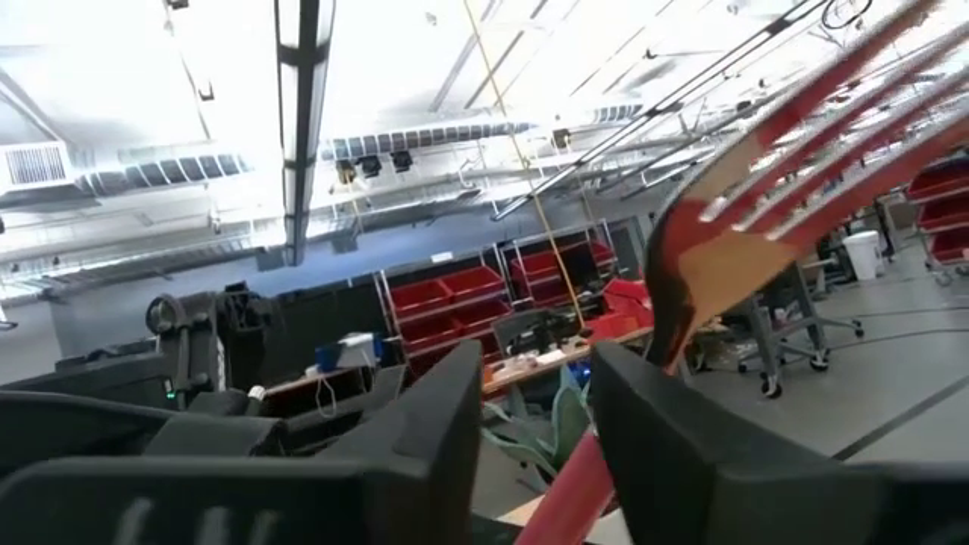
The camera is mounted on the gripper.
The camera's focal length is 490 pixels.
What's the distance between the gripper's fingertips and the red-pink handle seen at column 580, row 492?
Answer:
5.1 centimetres
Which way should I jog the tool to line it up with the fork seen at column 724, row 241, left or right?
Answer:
right
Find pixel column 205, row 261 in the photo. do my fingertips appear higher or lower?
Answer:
lower
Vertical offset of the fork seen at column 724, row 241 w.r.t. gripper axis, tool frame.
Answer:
2.7 centimetres up
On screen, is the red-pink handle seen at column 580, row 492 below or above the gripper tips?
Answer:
below
